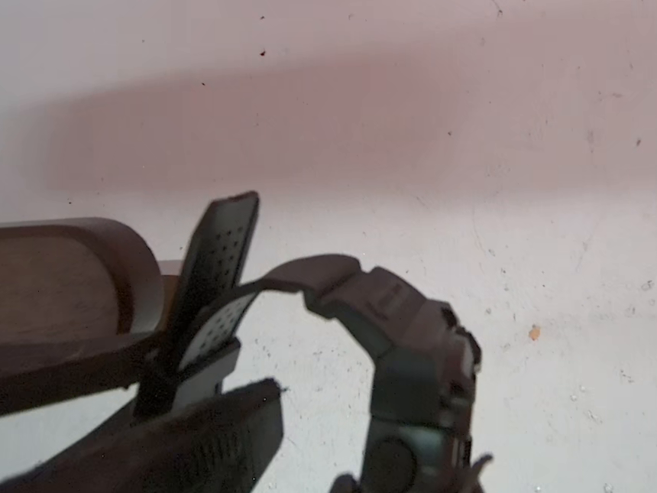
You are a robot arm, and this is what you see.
The surface at 623,367 nearer to the lens than the watch case at 415,384? Yes or no?
no
The surface at 432,336 nearer to the lens than the surface at 74,237? Yes or no?
yes
The surface at 432,346 nearer to the lens than the surface at 17,119? Yes or no?
yes
